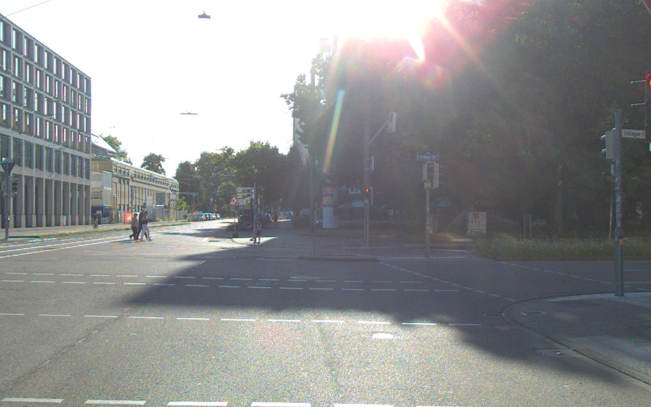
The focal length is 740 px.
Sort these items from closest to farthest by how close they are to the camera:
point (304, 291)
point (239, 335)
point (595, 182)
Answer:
point (239, 335) < point (304, 291) < point (595, 182)

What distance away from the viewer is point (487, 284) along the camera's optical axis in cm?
1753

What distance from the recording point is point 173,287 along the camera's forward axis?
51.9 ft

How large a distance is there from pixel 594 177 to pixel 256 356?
37452 millimetres

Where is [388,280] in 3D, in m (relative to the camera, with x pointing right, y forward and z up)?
(1.56, 18.42, -1.82)

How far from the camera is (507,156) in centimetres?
4361

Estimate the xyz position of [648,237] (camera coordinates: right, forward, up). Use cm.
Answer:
(1143, 2631, -116)

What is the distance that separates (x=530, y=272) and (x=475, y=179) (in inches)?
1059

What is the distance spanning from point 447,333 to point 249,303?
4.29m

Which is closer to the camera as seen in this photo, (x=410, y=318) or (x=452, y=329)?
(x=452, y=329)

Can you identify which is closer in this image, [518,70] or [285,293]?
[285,293]

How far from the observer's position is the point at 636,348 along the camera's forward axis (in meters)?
9.11

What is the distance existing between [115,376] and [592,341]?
615 cm

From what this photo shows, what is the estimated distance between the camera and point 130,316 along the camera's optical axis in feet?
37.1

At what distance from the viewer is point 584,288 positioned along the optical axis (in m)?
16.7

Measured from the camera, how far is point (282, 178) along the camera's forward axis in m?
75.8

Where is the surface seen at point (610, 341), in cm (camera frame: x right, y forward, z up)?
(367, 956, -170)

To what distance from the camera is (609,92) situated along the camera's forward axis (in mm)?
44192

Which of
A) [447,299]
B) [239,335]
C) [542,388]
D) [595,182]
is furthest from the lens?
[595,182]

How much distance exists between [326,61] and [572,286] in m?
36.2

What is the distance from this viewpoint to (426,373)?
7.74m

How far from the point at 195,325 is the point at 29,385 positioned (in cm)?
389

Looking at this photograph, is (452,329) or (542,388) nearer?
(542,388)
